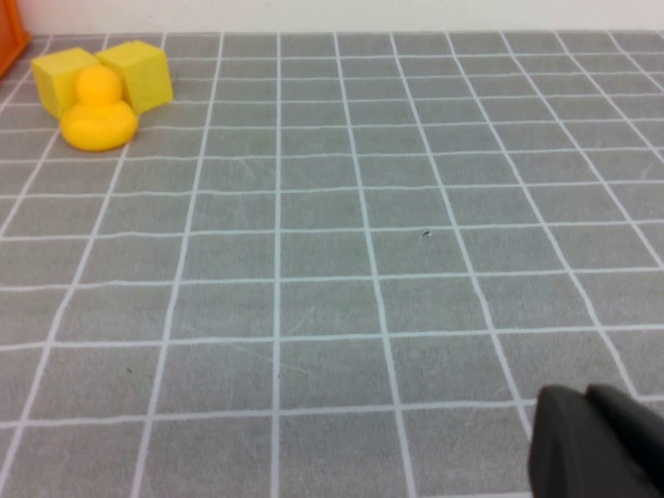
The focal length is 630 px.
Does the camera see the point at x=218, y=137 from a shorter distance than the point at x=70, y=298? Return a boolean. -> false
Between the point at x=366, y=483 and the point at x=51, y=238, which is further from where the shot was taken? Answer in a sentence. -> In this photo, of the point at x=51, y=238 and the point at x=366, y=483, the more distant one is the point at x=51, y=238.
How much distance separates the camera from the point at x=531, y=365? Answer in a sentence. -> In camera coordinates, the point at x=531, y=365 has a depth of 11.2 in.
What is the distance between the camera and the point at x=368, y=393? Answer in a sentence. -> The range from the camera to the point at x=368, y=393 is 10.6 in.
